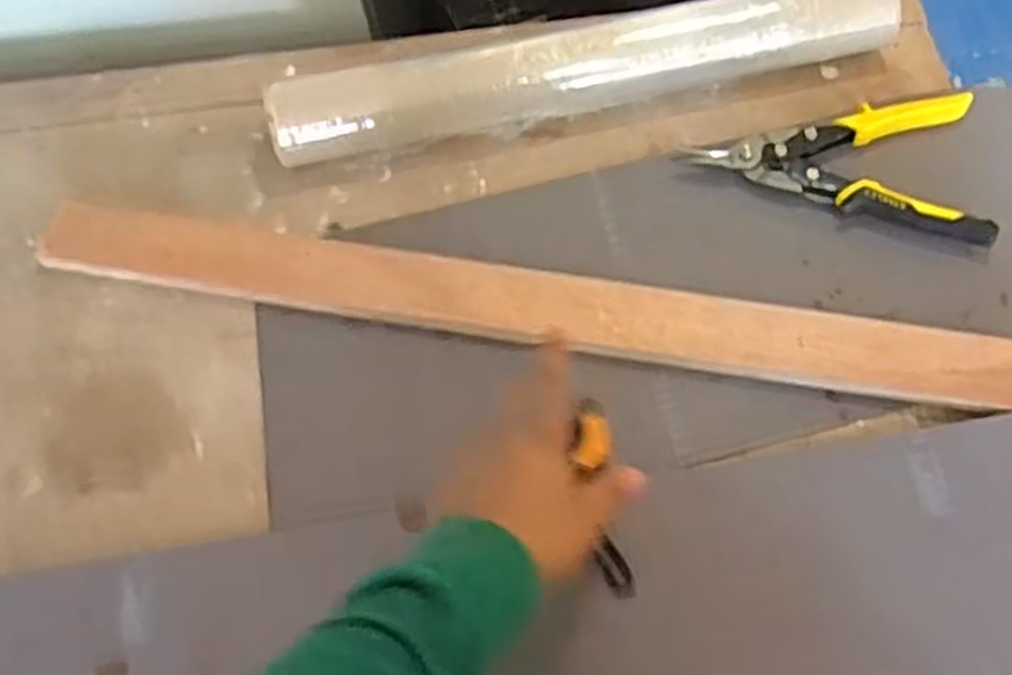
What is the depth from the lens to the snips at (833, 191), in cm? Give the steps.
Edge pixels: (680, 154), (969, 109)
Physical span across the view ≈ 23.2 cm
Span in pixels = √((969 - 680)² + (154 - 109)²) = 292 px
Focal length ≈ 900 px
Distance from the camera = focal length × physical span / span in pixels = 900 × 23.2 / 292 = 71.5 cm
